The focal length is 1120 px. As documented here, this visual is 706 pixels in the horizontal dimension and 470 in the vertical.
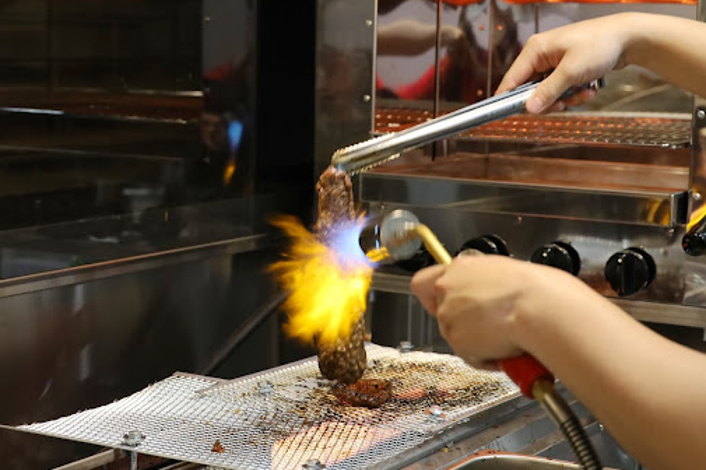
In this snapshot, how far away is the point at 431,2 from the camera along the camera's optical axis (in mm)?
2929

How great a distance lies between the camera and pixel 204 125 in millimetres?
3083

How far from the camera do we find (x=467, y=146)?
3173mm

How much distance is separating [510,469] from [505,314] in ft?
3.08

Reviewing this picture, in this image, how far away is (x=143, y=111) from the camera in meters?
2.81

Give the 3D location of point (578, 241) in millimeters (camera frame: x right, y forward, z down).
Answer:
(544, 2733, 15)

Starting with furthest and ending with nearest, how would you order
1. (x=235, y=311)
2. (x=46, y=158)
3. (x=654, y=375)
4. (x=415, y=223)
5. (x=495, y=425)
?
1. (x=235, y=311)
2. (x=46, y=158)
3. (x=495, y=425)
4. (x=415, y=223)
5. (x=654, y=375)

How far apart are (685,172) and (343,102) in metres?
0.90

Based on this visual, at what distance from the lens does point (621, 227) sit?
8.73 ft

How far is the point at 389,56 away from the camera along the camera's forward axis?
2972 millimetres

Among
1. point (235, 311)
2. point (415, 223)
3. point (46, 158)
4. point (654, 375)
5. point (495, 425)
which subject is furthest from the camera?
point (235, 311)

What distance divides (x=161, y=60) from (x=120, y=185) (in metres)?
0.36

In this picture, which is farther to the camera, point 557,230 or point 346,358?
point 557,230

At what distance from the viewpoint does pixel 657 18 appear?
1.49m

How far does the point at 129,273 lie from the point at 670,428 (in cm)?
198

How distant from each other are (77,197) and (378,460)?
1188 millimetres

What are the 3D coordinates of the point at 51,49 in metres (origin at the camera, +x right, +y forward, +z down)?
(-0.67, 2.49, -0.41)

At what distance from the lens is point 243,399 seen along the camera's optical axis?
204cm

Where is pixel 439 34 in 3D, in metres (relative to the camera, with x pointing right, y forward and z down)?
(0.23, 2.95, -0.53)

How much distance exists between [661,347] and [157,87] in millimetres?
2131

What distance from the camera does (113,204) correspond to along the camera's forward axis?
2723 millimetres

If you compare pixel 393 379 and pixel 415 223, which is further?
pixel 393 379

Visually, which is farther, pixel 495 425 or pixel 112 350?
pixel 112 350
